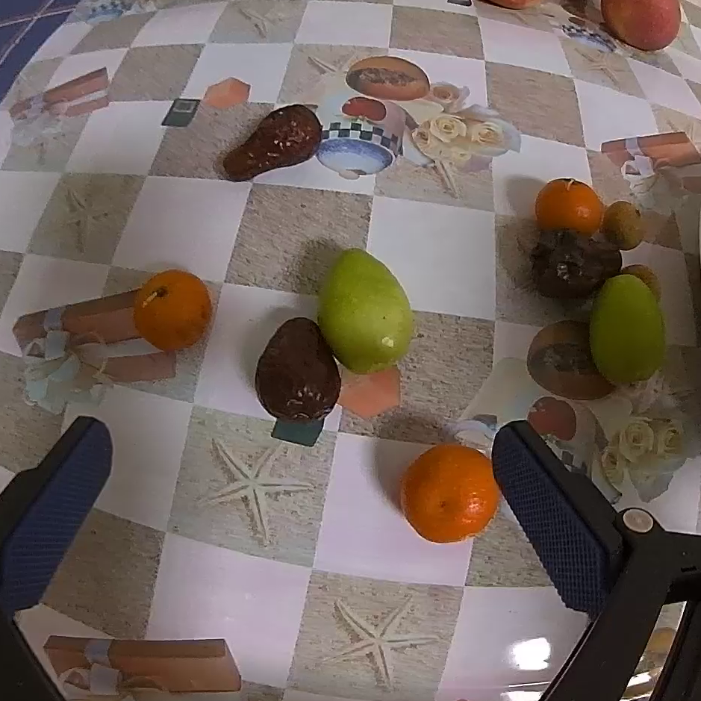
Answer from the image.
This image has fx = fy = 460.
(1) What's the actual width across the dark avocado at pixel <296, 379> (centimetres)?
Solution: ~3.3 cm.
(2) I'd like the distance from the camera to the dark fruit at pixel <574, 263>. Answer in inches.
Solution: ~6.9 in.
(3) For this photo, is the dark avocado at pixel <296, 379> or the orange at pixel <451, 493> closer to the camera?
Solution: The orange.
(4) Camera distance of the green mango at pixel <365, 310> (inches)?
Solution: ~6.8 in.
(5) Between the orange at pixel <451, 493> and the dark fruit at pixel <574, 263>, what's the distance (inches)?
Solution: ~4.4 in.
